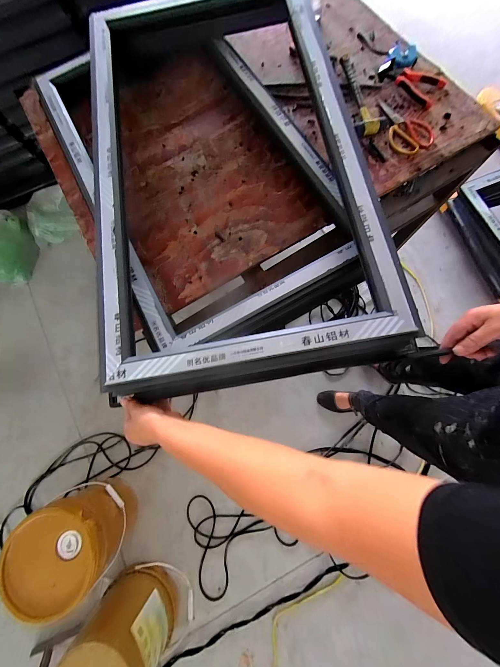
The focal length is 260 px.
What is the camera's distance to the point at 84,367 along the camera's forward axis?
1330 millimetres

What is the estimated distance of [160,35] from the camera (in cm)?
60.8

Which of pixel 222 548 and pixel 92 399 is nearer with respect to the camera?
pixel 222 548

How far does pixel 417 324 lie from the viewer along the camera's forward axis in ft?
1.269

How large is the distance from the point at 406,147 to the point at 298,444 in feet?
3.712

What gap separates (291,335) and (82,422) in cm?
132.4

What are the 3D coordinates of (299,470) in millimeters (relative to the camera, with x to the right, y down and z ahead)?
(50, 142, 271)

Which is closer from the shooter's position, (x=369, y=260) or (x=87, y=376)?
(x=369, y=260)

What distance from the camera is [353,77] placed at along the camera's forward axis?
694mm

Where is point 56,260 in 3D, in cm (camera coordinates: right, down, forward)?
(-115.5, -43.8, 149.2)

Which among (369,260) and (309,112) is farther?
(309,112)

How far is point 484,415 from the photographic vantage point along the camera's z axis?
457mm

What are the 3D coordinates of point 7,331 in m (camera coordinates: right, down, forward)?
(-1.366, -0.011, 1.413)

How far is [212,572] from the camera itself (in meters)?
1.101

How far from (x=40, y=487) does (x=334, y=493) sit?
151.6 centimetres

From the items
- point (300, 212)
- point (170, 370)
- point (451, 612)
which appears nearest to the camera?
point (451, 612)

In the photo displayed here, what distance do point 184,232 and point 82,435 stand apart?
3.800ft

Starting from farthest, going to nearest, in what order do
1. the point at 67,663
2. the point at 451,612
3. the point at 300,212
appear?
the point at 67,663
the point at 300,212
the point at 451,612

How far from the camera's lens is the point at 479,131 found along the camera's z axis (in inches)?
24.75

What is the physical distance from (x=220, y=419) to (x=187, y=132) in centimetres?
107.6

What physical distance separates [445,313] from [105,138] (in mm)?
1460

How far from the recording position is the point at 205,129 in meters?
0.681

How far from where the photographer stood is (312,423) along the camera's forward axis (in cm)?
123.6
